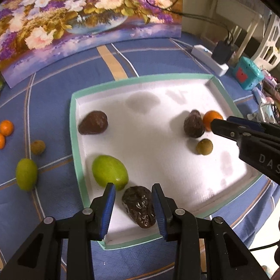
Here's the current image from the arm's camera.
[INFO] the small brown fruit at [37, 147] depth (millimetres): 159
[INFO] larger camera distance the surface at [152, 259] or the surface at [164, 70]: surface at [164, 70]
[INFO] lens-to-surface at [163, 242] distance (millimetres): 140
